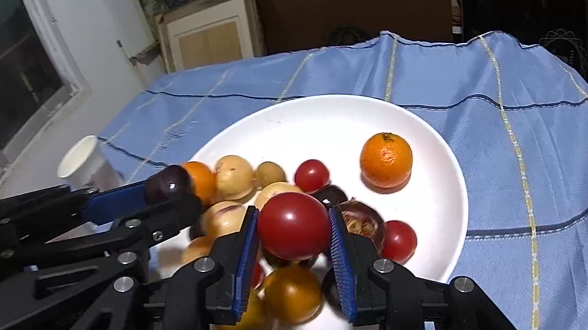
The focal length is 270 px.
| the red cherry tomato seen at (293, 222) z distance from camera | 10cm |
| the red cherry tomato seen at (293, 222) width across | 3cm |
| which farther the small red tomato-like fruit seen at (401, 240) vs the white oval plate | the white oval plate |
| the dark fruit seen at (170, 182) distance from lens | 14cm |
